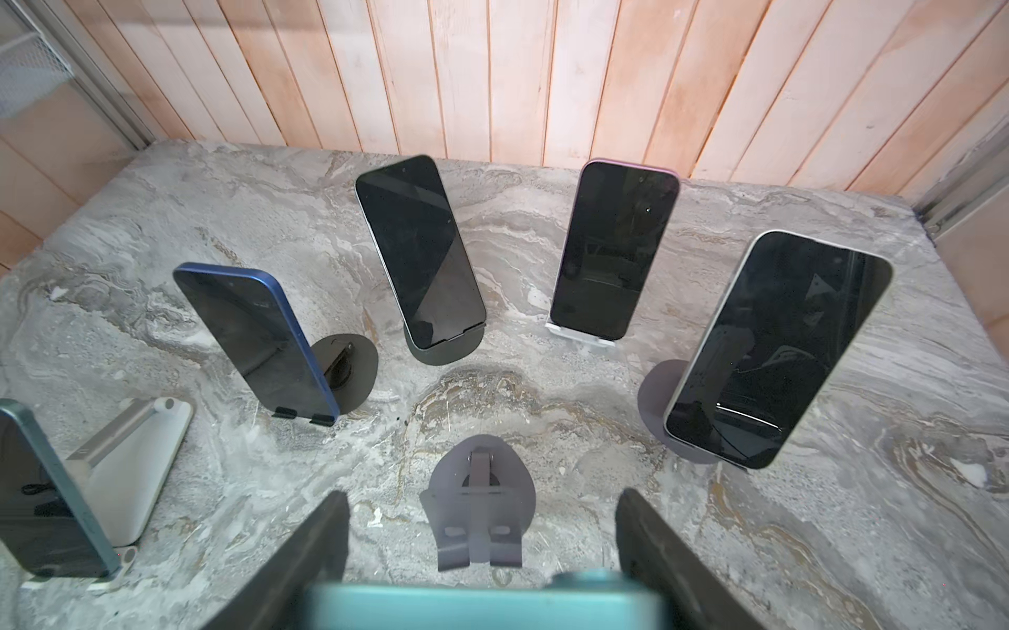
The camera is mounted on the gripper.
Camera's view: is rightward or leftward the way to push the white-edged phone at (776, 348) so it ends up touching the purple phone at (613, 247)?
leftward

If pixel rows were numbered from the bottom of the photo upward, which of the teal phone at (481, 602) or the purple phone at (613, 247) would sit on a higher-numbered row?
the purple phone

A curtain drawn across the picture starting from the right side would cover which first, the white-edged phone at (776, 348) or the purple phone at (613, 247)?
the white-edged phone

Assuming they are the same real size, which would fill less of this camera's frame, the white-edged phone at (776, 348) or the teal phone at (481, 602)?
the white-edged phone

